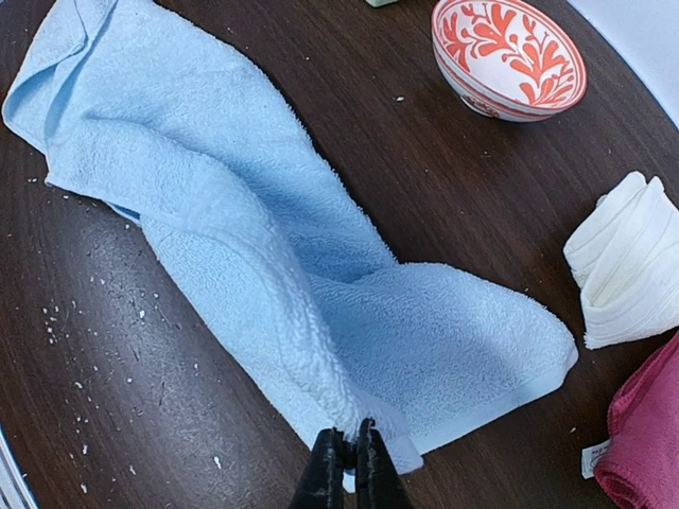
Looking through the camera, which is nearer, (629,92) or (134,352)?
(134,352)

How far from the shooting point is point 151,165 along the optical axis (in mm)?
185

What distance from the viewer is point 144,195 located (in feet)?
0.60

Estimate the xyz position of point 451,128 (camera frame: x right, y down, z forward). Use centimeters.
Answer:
(7.6, -8.8, 23.8)

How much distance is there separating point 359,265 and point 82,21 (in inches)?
14.95

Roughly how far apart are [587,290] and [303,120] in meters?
0.21

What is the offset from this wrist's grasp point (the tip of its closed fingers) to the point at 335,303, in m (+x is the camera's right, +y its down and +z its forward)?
(-0.006, -0.027, 0.097)

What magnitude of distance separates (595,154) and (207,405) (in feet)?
1.12

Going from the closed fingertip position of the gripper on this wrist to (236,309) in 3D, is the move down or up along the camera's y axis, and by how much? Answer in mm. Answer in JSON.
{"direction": "up", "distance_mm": 28}

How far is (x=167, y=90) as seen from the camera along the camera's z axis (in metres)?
0.23

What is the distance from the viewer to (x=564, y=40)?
0.20 meters

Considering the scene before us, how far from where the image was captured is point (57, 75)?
23.2 cm

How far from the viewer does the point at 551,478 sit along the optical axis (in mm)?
183

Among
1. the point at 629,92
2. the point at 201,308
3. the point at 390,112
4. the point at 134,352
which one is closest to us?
the point at 201,308

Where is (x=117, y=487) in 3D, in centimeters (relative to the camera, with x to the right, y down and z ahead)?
(-15.4, 15.9, 17.3)

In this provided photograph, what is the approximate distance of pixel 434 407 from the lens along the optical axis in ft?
0.61

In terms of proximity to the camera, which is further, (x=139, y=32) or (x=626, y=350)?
(x=139, y=32)

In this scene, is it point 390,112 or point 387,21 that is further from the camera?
point 387,21

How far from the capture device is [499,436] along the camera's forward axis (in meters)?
0.19

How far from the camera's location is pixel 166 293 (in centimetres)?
20.6

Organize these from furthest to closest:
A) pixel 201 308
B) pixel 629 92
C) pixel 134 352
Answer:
pixel 629 92 → pixel 134 352 → pixel 201 308

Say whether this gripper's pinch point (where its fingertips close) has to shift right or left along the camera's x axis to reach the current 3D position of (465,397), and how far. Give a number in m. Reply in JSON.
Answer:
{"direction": "right", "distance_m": 0.068}

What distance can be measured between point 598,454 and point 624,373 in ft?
0.20

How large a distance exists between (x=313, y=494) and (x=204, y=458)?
0.16 metres

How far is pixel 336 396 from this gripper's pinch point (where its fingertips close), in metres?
0.01

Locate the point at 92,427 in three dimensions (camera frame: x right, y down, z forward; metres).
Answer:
(-0.171, 0.119, 0.182)

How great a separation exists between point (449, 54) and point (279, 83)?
124mm
